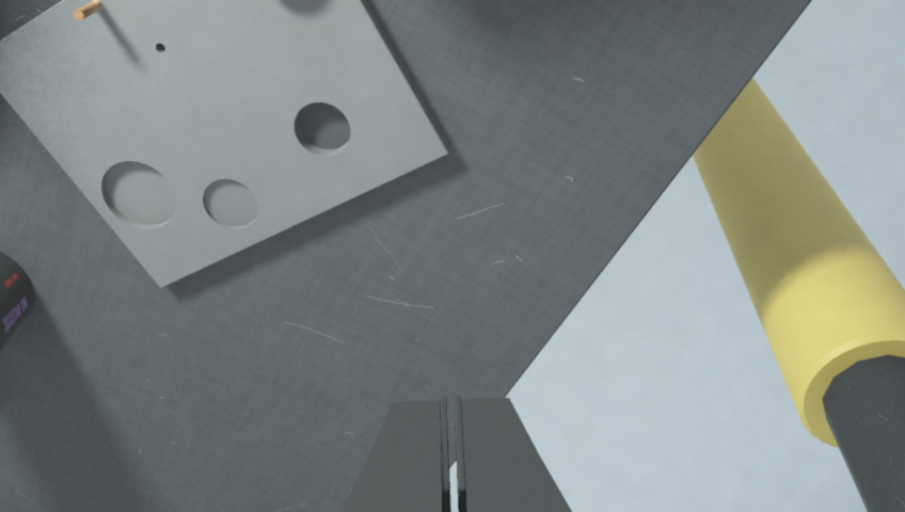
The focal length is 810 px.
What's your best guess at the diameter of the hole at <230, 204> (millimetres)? Roughly 32 millimeters.
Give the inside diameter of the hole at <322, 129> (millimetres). Roughly 30 millimeters.
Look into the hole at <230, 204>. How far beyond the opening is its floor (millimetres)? Roughly 3 millimeters.
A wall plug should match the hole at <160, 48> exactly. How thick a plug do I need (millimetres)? Roughly 5 millimeters.
